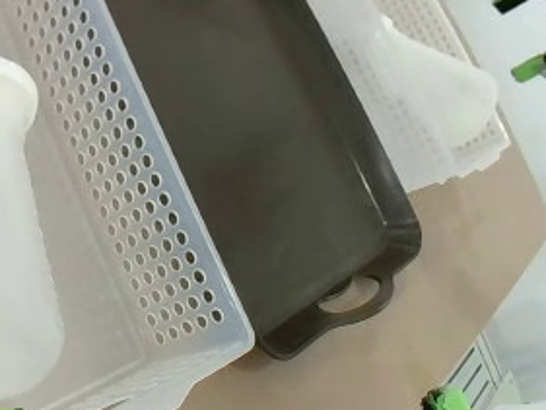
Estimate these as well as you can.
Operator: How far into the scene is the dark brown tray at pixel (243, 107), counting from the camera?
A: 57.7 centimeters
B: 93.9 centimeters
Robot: A
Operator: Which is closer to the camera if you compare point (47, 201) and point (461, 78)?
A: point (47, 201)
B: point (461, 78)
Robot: A
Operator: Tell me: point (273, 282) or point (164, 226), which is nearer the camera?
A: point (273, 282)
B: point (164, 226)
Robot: B
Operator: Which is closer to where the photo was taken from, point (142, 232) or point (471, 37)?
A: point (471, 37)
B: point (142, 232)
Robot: B
